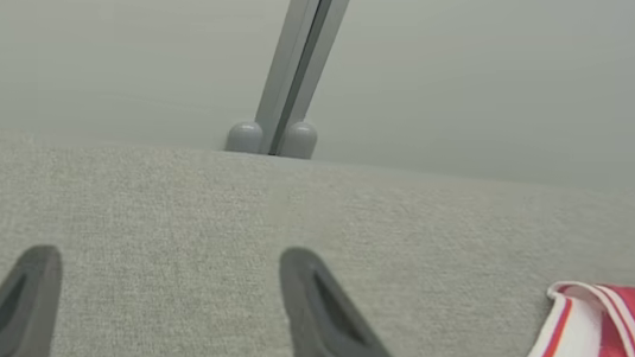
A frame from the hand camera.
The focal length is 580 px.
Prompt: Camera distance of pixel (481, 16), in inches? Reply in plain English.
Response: The depth of pixel (481, 16) is 26.9 inches.

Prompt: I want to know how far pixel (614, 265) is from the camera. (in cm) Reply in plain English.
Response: Relative to the camera, pixel (614, 265) sits at a depth of 35.3 centimetres.

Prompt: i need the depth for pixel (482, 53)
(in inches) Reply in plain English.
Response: From the viewpoint of this photo, pixel (482, 53) is 28.0 inches away.

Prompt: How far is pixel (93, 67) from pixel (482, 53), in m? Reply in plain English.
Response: Measured in 3D, the distance from pixel (93, 67) to pixel (482, 53) is 0.428 metres.

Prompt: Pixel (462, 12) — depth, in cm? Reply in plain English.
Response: Pixel (462, 12) lies at roughly 67.6 centimetres from the camera.

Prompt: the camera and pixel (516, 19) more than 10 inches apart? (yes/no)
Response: yes

